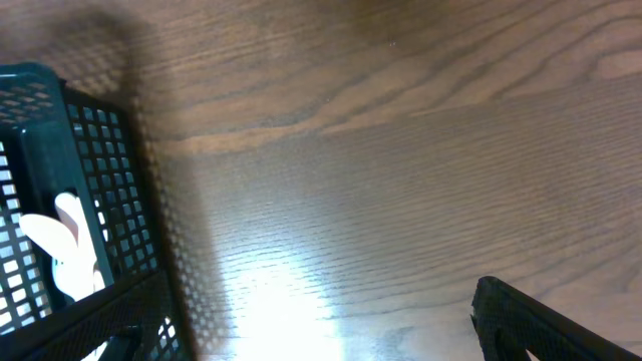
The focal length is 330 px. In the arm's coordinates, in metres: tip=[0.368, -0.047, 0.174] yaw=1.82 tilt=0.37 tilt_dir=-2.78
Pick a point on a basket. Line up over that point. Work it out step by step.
Basket: pixel (52, 134)
Where the gripper would land: (328, 206)
Error right in the image ≈ -0.241 m
Error up in the image ≈ 0.059 m
Image right, in the arm's axes = (cos(yaw), sin(yaw)) = (cos(1.82), sin(1.82)) = (-0.247, 0.969)
Image up, in the arm's axes = (-sin(yaw), cos(yaw)) = (-0.969, -0.247)
Move = error right · image right + error up · image up = -0.241 · (-0.247, 0.969) + 0.059 · (-0.969, -0.247) = (0.002, -0.248) m
Goal = tip + move = (0.368, -0.047) + (0.002, -0.248) = (0.370, -0.295) m
Length of the move = √(0.002² + (-0.248)²) = 0.248 m
Lined up before the move (within 0.02 m)? 0.248 ≥ 0.02, so no
